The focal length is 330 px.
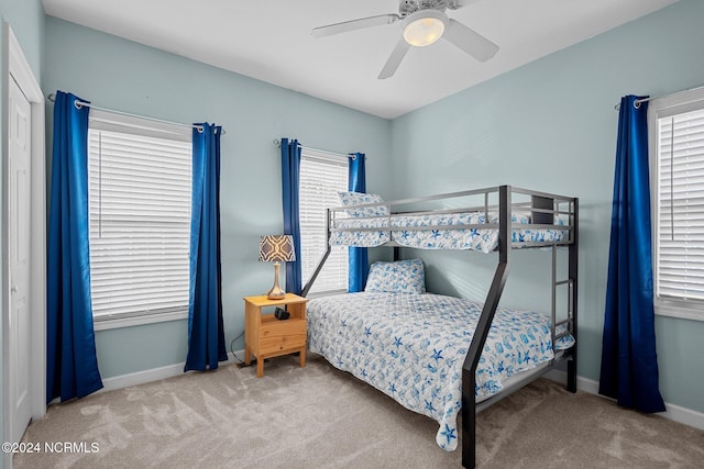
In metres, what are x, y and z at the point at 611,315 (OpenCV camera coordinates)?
(1.83, 0.58, 2.36)

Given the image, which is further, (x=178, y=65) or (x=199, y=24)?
(x=178, y=65)

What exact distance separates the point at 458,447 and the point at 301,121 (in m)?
3.14

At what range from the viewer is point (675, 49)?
2.18 meters

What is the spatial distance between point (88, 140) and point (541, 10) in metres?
3.32

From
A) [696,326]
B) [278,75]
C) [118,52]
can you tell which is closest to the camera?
[696,326]

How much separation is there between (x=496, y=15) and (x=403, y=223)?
5.13 feet

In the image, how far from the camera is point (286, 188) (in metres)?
3.32

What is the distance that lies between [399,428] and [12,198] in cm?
251

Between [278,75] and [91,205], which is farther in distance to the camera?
[278,75]

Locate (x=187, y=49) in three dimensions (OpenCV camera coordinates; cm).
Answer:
(-135, -151, 273)

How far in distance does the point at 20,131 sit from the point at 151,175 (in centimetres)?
86

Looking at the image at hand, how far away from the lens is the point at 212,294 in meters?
2.83

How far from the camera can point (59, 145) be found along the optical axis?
225cm

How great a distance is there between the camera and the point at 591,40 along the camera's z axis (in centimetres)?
255

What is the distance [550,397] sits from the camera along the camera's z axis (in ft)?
8.13

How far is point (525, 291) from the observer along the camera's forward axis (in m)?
2.94

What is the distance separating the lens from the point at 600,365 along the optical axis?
2.52m

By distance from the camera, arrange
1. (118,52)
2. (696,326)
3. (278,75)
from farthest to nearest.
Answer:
(278,75), (118,52), (696,326)

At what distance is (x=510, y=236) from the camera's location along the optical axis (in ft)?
6.53

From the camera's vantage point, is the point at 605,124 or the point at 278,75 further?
the point at 278,75

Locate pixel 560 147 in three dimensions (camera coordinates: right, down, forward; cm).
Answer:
(171, -71, 273)

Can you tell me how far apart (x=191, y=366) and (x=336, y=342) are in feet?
4.00
